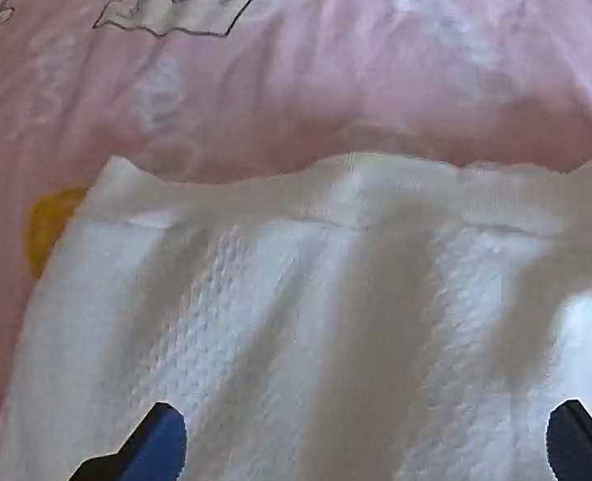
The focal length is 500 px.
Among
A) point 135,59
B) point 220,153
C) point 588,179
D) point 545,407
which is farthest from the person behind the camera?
point 135,59

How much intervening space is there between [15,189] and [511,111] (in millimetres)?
399

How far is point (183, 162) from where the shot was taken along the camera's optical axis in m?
0.357

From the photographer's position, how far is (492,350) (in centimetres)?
23.6

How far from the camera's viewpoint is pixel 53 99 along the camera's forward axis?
425mm

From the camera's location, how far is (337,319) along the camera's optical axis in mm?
263

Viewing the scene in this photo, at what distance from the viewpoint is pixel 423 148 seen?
1.078 feet

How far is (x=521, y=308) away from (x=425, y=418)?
77 mm

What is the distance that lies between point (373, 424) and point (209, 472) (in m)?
0.088

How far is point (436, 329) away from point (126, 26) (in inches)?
16.60

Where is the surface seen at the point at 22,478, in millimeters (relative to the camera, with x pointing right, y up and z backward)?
(-170, -137, -246)

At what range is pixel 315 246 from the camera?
11.30 inches

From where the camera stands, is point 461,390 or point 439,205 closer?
point 461,390

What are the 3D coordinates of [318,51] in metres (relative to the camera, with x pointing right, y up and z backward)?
(0.015, 0.155, -0.393)

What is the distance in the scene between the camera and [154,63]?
421 mm

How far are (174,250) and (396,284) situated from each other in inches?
5.24

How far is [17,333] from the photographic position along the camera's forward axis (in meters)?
0.314

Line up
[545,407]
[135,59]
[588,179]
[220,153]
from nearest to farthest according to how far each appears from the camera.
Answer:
[545,407]
[588,179]
[220,153]
[135,59]

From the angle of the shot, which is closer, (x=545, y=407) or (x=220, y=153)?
(x=545, y=407)

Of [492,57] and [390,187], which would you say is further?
[492,57]

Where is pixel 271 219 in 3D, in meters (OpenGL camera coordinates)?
(-0.014, 0.012, -0.295)

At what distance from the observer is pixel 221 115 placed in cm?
37.5

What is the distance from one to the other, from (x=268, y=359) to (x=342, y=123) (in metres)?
0.177
